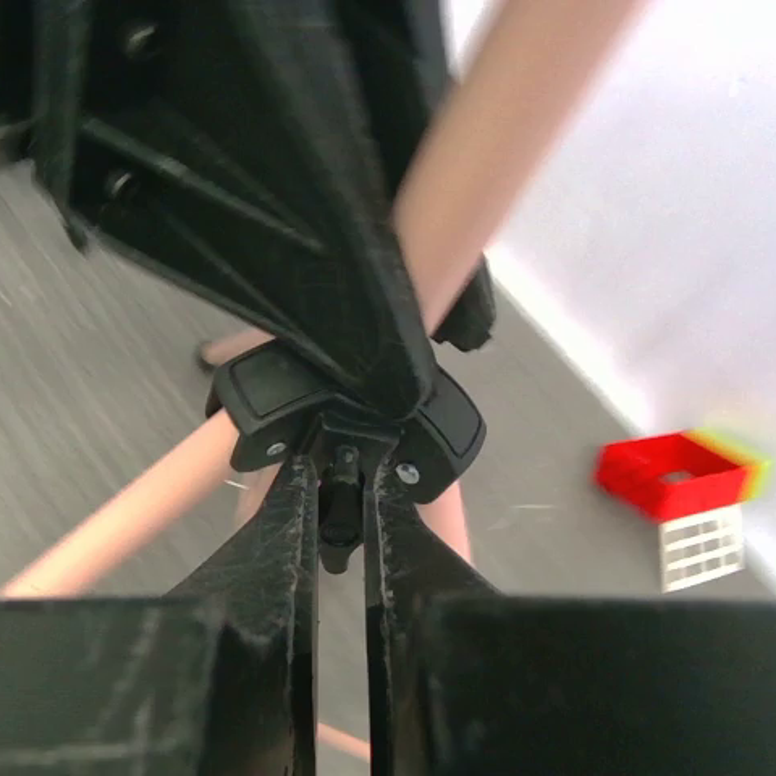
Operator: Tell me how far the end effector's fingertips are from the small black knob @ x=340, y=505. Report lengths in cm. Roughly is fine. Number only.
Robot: 3
